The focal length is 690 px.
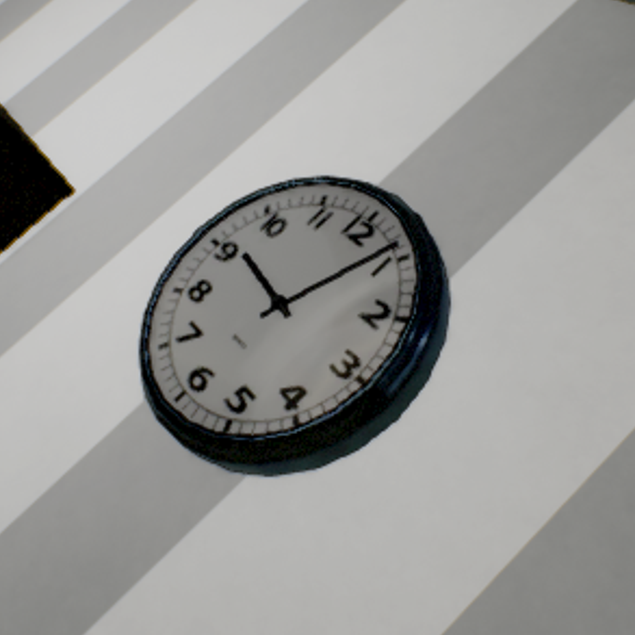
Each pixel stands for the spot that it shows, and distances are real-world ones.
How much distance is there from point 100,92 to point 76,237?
1.82 feet

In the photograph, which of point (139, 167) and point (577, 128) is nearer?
point (577, 128)

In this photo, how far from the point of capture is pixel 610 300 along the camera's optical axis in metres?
1.07

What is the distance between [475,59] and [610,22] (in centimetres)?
27

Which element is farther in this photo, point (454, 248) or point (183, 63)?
point (183, 63)

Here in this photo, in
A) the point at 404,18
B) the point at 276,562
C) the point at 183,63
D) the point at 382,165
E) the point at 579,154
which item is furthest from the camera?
the point at 183,63

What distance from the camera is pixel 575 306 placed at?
1087 millimetres

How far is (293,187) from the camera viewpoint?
1.38m

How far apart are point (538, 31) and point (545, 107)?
229 millimetres

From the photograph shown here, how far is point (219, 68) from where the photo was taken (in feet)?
5.94

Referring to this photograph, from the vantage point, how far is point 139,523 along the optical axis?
46.9 inches

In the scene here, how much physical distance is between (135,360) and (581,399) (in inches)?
32.9

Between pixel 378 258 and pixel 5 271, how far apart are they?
100cm

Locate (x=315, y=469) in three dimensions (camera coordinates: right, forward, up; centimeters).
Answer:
(0, 112, -24)

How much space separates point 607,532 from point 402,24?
1217 millimetres

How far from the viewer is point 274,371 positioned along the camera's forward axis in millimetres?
1170

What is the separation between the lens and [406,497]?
104 centimetres

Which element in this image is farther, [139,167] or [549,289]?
[139,167]

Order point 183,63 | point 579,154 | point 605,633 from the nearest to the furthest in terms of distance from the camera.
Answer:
point 605,633 → point 579,154 → point 183,63

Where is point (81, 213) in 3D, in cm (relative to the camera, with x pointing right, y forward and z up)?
(-58, 171, 26)

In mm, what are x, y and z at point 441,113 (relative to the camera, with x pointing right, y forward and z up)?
(258, 1415, 426)

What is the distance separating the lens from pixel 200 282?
134cm

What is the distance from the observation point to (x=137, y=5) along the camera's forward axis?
7.13ft
